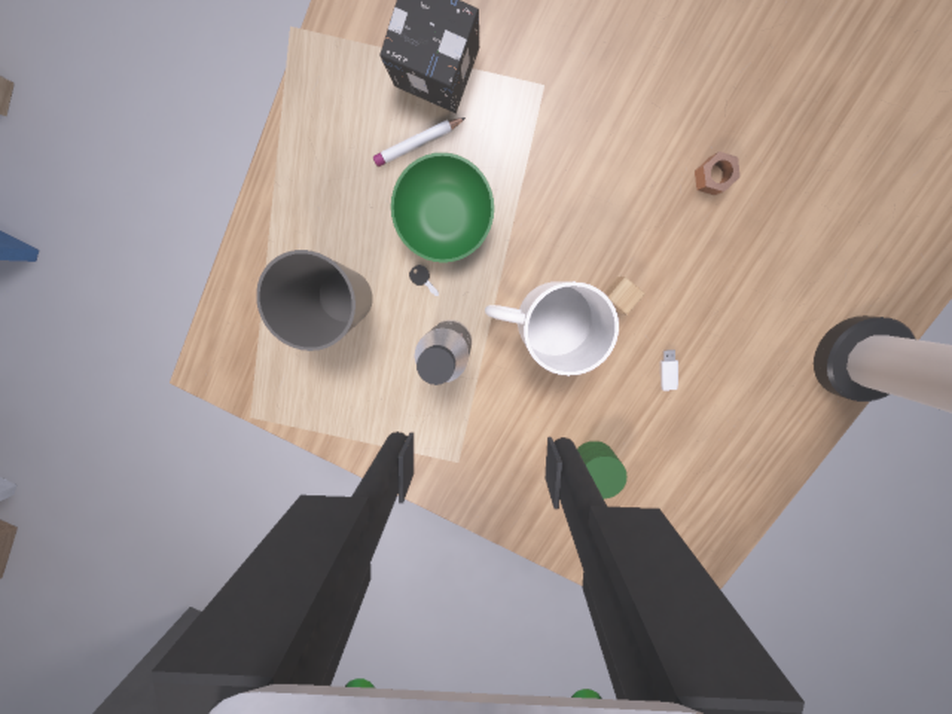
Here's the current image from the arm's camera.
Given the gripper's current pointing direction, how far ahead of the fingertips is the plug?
23.9 centimetres

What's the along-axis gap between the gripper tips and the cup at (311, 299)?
23.2 centimetres

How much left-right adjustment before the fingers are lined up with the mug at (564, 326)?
Right: 8.8 centimetres

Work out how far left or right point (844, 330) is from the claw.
Right: 37.1 centimetres

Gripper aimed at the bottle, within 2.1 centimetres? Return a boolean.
False

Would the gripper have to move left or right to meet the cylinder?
Right

